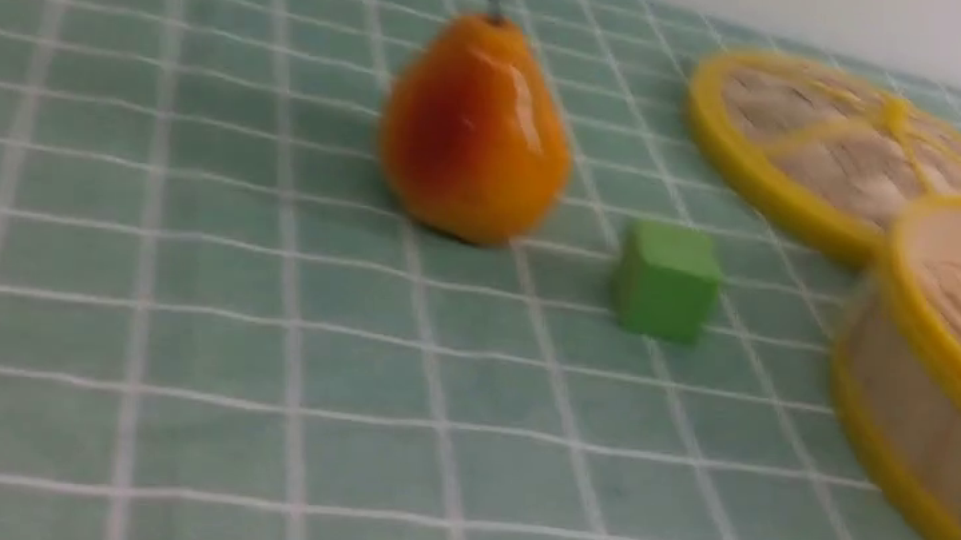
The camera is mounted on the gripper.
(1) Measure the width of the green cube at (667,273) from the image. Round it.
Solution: Roughly 4cm.
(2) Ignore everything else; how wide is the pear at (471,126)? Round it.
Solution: My estimate is 7cm.
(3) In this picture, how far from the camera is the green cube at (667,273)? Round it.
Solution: Its depth is about 47cm.
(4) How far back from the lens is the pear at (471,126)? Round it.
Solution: About 46cm.
